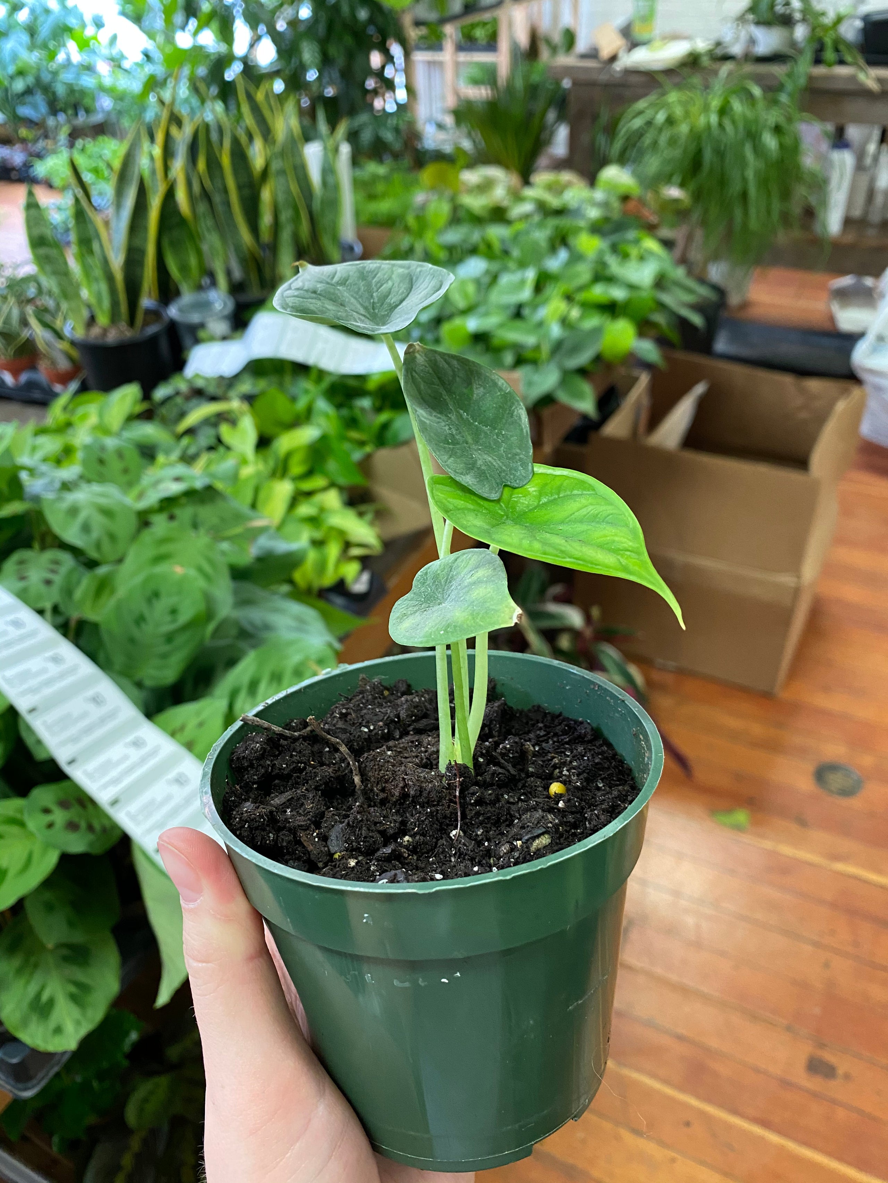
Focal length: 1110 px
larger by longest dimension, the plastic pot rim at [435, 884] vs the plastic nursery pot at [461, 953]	plastic nursery pot
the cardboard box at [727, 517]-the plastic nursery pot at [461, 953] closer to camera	plastic nursery pot
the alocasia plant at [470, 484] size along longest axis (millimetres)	126
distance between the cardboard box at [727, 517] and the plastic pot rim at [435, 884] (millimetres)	698
